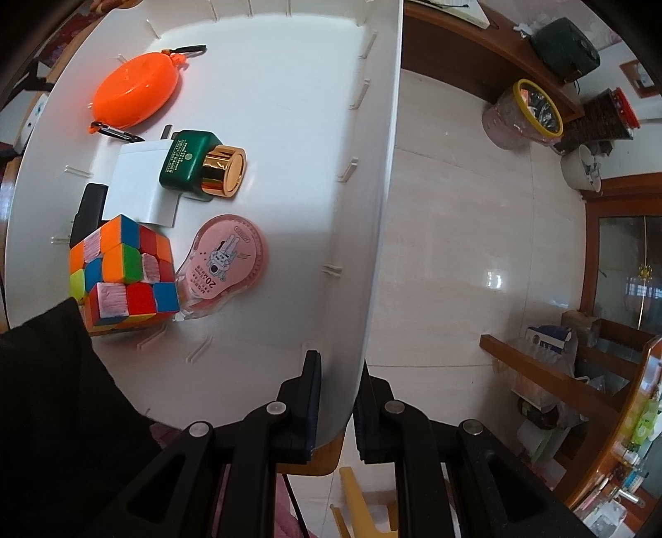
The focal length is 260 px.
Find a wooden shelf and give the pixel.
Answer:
[559,373]

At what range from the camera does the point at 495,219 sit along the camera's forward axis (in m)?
0.851

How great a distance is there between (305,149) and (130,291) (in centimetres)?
13.6

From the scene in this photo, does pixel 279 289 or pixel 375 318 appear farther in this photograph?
pixel 375 318

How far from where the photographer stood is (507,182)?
83.6cm

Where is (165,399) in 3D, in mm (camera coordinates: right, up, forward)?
(-86, -54, 100)

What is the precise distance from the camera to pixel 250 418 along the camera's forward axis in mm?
71

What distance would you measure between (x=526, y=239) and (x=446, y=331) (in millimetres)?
576

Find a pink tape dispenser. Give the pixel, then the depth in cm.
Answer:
(226,257), 13.6 cm

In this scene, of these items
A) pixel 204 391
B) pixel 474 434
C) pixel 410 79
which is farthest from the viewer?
pixel 410 79

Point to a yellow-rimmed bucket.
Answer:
[530, 116]

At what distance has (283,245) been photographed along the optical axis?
15.6 centimetres

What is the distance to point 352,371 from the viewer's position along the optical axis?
89 mm

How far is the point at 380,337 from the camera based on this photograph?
0.861 metres

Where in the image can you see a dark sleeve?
(62, 393)

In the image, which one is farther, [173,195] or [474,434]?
[173,195]

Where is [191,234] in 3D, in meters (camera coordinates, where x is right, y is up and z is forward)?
(-0.096, 0.039, 0.148)

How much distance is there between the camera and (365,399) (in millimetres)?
82

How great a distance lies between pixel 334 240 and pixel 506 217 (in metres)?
1.035

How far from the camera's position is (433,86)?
0.743 metres

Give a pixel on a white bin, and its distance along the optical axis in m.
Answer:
[375, 215], 0.080 m

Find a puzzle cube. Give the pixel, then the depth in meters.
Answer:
(122, 273), 0.093 meters

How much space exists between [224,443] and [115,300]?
0.297ft
